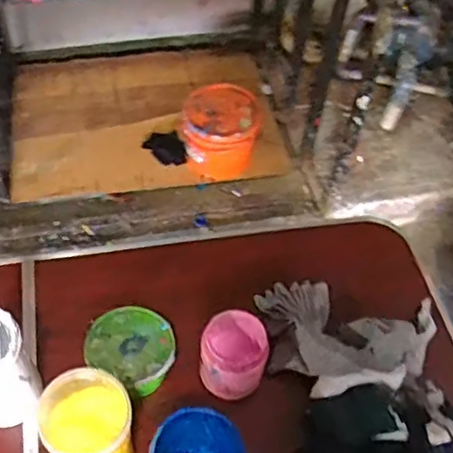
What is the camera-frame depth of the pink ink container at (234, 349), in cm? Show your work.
Opposite edges: (234, 309), (234, 401)
Physical span parallel to the image plane: about 11.9 cm
Apparent span = 401 - 309 = 92 px
Focal length: about 620 px
Distance = focal length * physical span / apparent span = 620 * 11.9 / 92 = 80.2 cm
